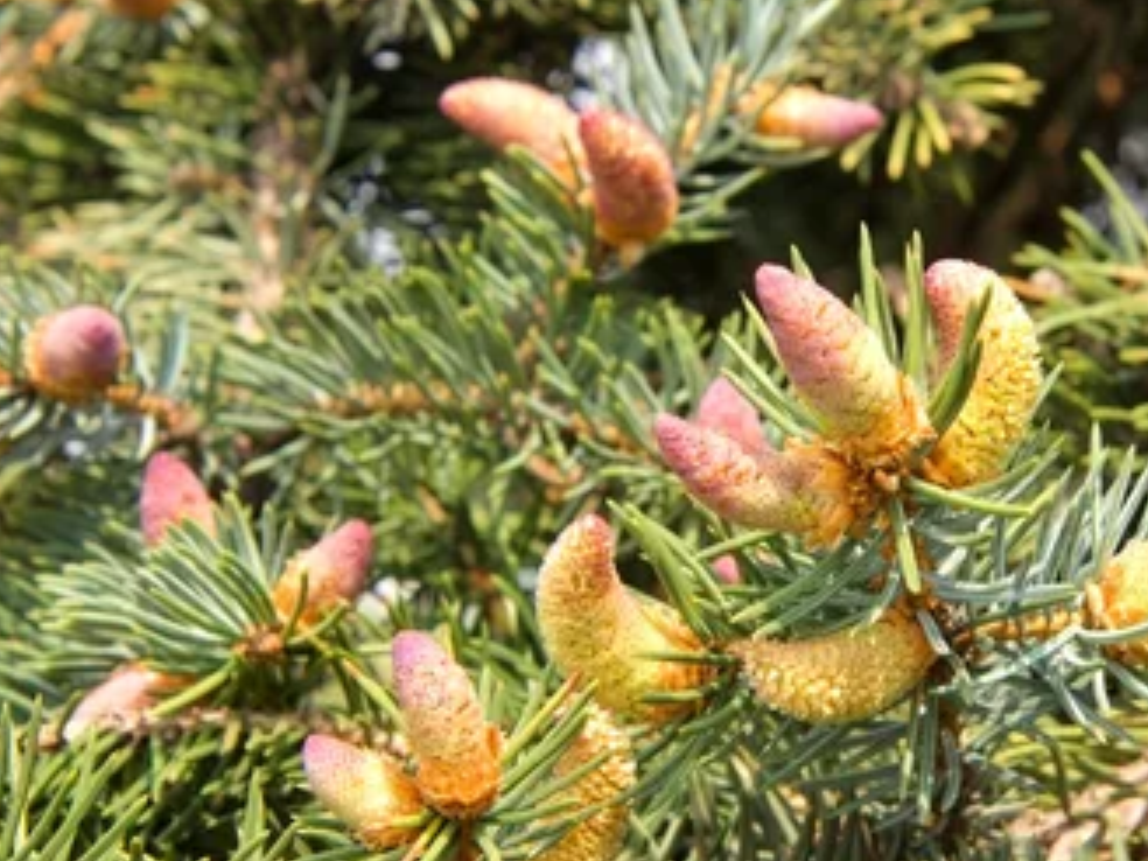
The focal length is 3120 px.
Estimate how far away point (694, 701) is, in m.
0.326
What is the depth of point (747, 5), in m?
0.443
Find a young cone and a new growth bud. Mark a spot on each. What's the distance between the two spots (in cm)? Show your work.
Young cone: pixel (575, 845), depth ≈ 33.3 cm
New growth bud: pixel (992, 379), depth ≈ 31.2 cm
Gap across the image ≈ 6.6 cm
Depth gap = 33.3 - 31.2 = 2.1 cm
Straight-line distance = √(gap across the image² + depth gap²) = √(6.6² + 2.1²) = 6.9 cm
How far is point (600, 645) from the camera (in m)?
0.322
